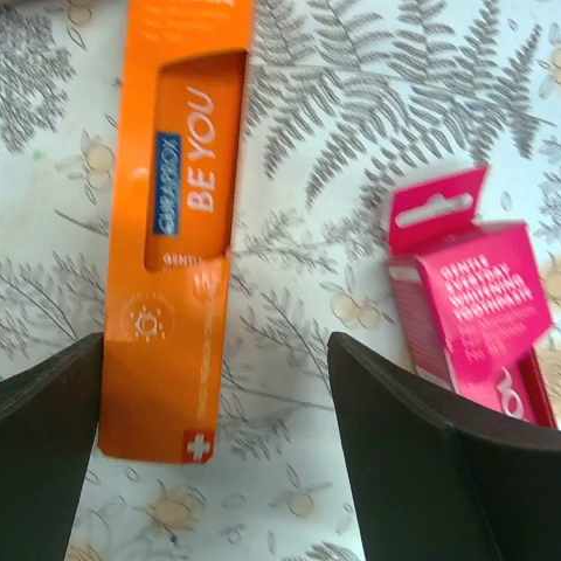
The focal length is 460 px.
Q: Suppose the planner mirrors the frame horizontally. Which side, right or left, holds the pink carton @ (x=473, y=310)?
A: left
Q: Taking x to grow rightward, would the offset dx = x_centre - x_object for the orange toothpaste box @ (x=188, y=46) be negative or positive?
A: positive
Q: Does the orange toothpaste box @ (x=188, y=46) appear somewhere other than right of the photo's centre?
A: yes
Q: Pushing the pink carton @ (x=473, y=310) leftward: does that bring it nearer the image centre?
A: yes
